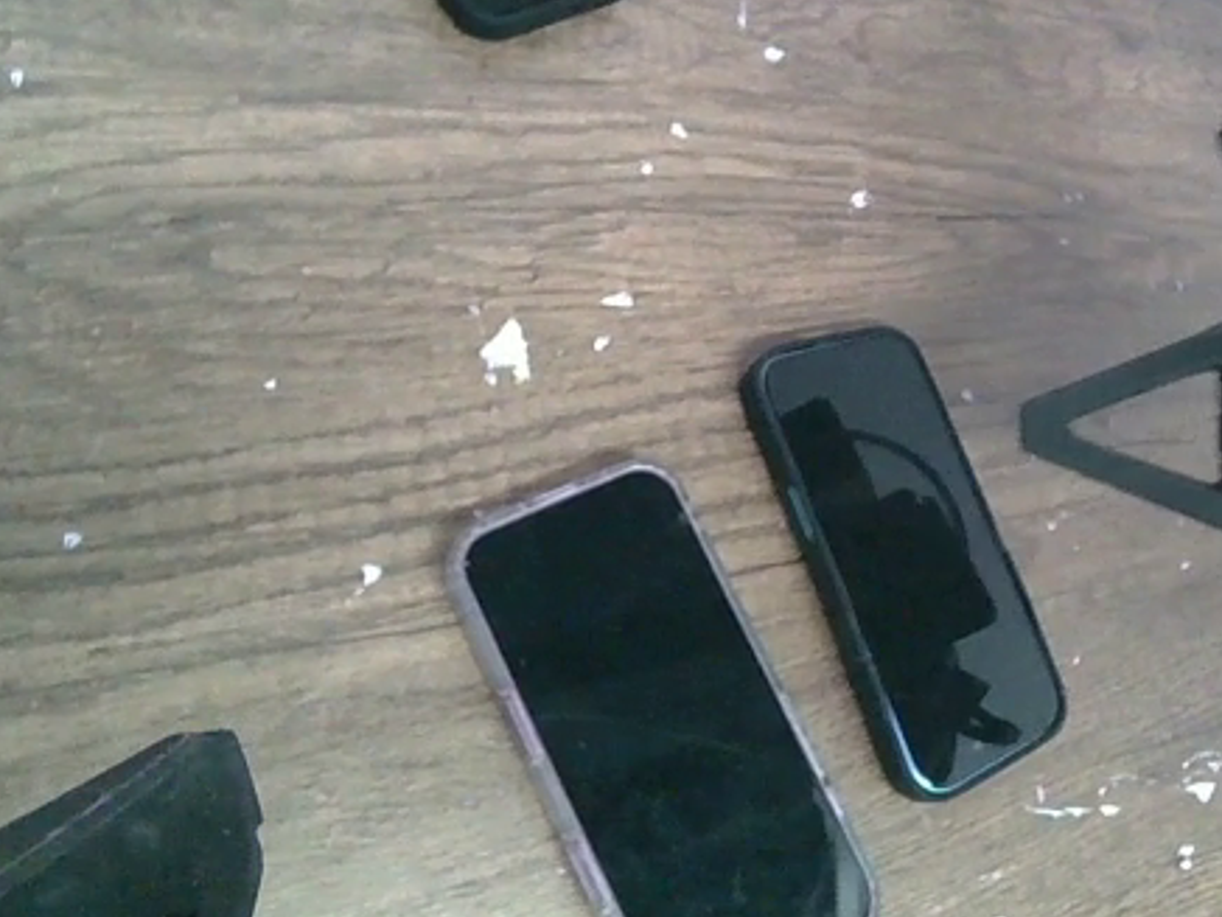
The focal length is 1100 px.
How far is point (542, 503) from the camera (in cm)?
30.7
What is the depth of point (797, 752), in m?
0.317
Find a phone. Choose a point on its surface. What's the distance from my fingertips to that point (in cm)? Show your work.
Where the fingertips would meet: pixel (763, 794), depth ≈ 9.5 cm
Phone: pixel (718, 862), depth ≈ 29.4 cm
Forward = object depth - fingertip depth = 29.4 - 9.5 = 19.9 cm
Right of the fingertips ≈ -1.1 cm
Down from the fingertips ≈ 9.1 cm
Total distance = √(forward² + right² + down²) = √(19.9² + (-1.1)² + 9.1²) = 21.9 cm
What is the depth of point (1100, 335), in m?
0.465
